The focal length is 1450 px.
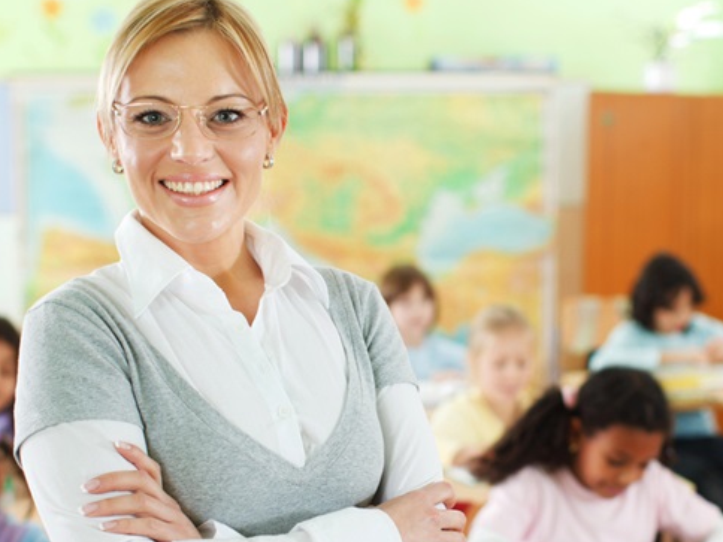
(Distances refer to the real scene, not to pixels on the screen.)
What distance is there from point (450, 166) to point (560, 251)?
0.70 meters

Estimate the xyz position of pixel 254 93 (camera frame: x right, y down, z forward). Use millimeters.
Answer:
(-106, -178, 1472)

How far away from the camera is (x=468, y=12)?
22.7 ft

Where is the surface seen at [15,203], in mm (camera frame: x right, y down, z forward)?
(-1458, -281, 6279)

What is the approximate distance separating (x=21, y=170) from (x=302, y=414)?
499 cm

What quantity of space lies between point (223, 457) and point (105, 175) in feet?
16.4

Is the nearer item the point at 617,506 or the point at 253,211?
the point at 253,211

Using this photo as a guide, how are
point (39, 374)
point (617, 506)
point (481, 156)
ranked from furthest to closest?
point (481, 156)
point (617, 506)
point (39, 374)

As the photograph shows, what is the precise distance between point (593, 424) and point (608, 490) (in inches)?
5.6

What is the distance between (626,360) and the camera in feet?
15.8

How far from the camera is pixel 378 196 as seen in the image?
21.0 feet

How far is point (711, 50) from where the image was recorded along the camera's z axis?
23.6 feet

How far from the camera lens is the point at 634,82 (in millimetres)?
7098

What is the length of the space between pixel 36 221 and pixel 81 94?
1.85 ft

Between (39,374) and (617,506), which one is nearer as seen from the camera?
(39,374)

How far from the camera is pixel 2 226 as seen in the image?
21.0 ft

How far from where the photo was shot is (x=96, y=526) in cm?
134

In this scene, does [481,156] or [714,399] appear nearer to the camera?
[714,399]

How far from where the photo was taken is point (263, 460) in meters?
1.39

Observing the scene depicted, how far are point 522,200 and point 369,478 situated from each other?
5079mm

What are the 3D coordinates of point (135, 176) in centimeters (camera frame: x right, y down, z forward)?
(-22, -9, 146)

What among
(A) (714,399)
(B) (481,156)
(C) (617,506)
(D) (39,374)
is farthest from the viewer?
(B) (481,156)

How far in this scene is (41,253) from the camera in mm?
6245
